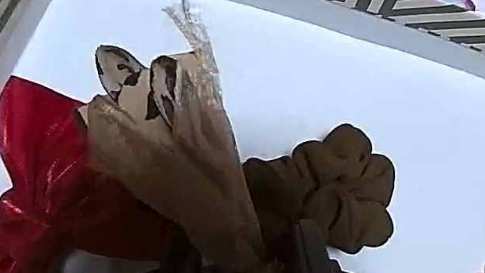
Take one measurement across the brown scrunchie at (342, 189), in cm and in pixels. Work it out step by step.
Physical span ~ 4.0 cm
Edge pixels: (309, 141), (345, 253)
Apparent span = sqrt((345 - 309)**2 + (253 - 141)**2) = 118 px
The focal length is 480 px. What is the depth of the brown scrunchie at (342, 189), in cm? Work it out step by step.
Distance from the camera = focal length * physical span / apparent span = 480 * 4.0 / 118 = 16.3 cm
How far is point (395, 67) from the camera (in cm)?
20.7
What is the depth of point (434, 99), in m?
0.203
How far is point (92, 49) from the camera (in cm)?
18.9
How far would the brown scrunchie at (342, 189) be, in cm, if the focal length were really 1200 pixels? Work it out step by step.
Distance from the camera = focal length * physical span / apparent span = 1200 * 4.0 / 118 = 40.7 cm
